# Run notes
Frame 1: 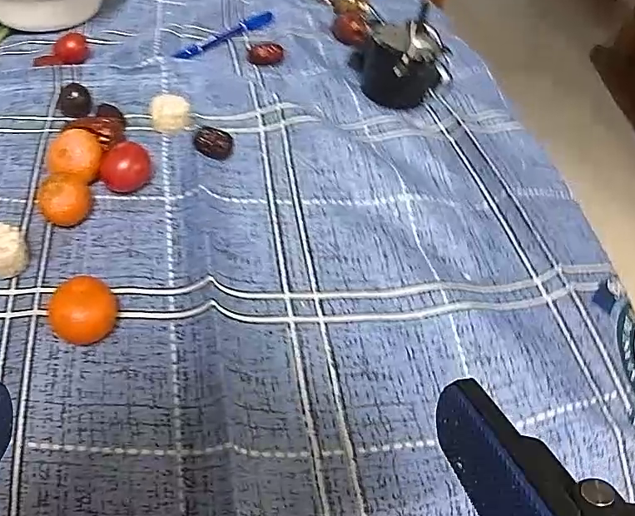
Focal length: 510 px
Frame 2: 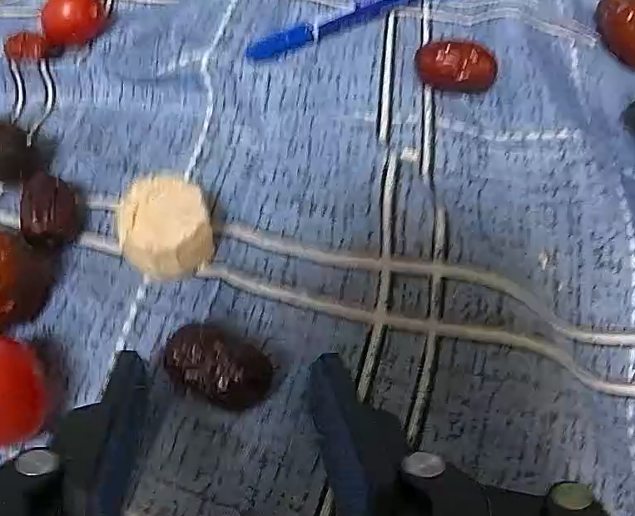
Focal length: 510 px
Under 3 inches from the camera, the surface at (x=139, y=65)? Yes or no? No
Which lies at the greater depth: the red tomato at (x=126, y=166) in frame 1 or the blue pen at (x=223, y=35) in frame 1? The blue pen
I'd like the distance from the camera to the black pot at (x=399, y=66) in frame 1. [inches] 13.9 inches
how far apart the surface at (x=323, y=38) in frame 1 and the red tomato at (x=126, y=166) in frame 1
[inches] 10.6 inches
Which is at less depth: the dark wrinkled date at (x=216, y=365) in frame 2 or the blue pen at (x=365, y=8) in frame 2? The dark wrinkled date
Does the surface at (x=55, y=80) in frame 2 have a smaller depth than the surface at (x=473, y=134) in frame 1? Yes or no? Yes
